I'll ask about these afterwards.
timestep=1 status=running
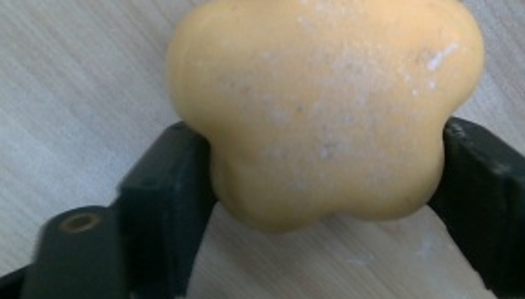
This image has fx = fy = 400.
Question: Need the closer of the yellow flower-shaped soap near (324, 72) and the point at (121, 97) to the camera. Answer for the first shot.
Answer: yellow flower-shaped soap near (324, 72)

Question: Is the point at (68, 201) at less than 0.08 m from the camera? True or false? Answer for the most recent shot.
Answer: false

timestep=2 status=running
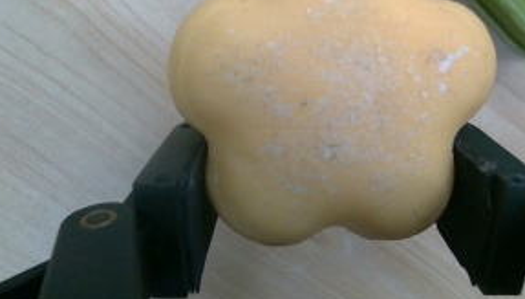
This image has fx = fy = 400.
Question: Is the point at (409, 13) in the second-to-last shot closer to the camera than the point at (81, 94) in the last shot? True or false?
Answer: true

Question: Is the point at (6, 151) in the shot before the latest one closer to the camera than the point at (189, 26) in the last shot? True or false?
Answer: false

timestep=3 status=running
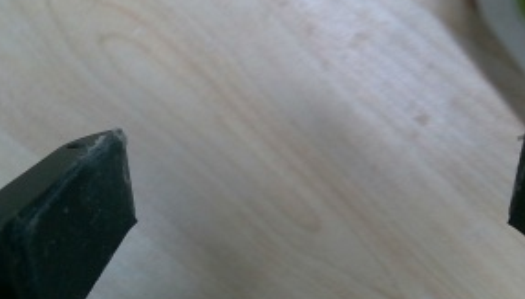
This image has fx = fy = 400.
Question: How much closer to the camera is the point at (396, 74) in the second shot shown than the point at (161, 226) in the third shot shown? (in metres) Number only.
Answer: 0.083

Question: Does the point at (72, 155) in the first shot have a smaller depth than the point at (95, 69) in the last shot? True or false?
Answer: true

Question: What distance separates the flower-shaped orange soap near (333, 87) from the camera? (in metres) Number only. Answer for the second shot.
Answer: 0.069

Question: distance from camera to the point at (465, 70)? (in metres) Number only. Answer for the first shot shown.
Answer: 0.071

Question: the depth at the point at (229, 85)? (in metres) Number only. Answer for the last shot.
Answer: 0.144

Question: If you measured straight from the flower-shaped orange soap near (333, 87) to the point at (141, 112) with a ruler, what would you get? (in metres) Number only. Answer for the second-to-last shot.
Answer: 0.091

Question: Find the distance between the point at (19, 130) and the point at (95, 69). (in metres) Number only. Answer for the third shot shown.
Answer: 0.034

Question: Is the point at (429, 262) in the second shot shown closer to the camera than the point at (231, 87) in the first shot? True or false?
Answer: false

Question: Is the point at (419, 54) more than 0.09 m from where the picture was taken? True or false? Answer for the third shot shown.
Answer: true

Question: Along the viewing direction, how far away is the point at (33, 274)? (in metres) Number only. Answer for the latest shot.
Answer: 0.064

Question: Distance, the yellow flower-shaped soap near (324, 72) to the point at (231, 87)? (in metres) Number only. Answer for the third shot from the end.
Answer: 0.017

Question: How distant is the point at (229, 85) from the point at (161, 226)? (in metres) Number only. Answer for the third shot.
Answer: 0.058

